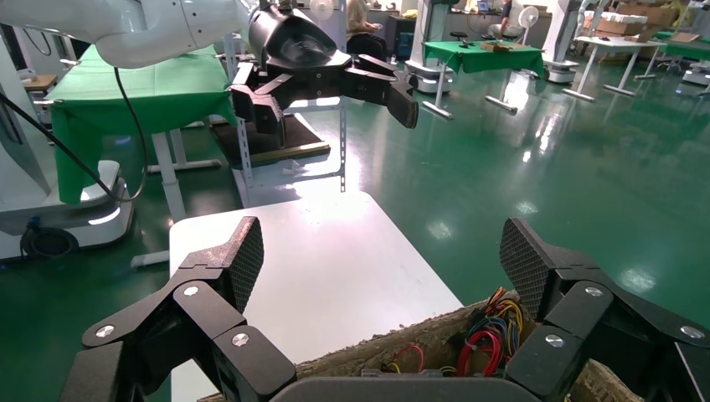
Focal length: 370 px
Query: Point (604,123) is how far from the camera (m)?
Result: 3.54 m.
Query: Estimate the true distance between point (190,171) and point (196,110). Measure in m.
Result: 1.23 m.
Query: Please report the distance between the lens and point (671,23). Measure in m.
Result: 5.44 m.
Query: Tell me the distance between the camera and point (463,284). Measure in m.
Result: 1.72 m.
Query: Check whether the distance from the camera to point (102,306) is below 3 m.
Result: Yes.
Query: Tell me the distance from the viewpoint to point (196,110). Measure in m.
Result: 1.41 m.
Query: Please compute the straight-line distance between point (671,23) and point (501,158). Measure in m.
Result: 5.02 m.
Query: Report the depth value at point (190,171). Measure in m.
Result: 2.51 m.
